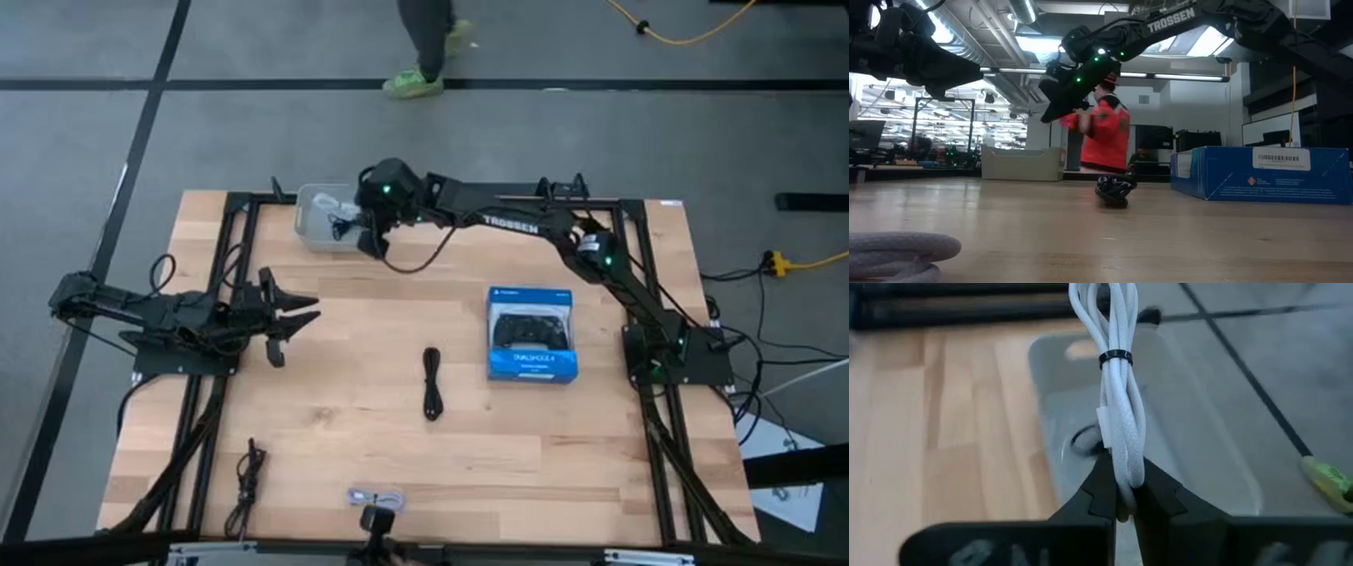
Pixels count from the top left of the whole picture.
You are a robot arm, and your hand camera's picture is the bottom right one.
1. In this picture, how far from the camera is the grey bin seen at (1219,453)? No need to be exact.
It's about 8 inches away.
2. Estimate depth: pixel (1175,332). No need to be exact.
60 inches or so.
3. What distance separates pixel (1257,313) from the camera? No need to be exact.
That's 70 inches.
4. closest to cam between pixel (895,543) and pixel (1254,443)?
That would be pixel (895,543).
5. How far would I have to move to get from the grey bin seen at (1219,453) to pixel (1175,332) in a straight line? No need to be exact.
59 inches or so.
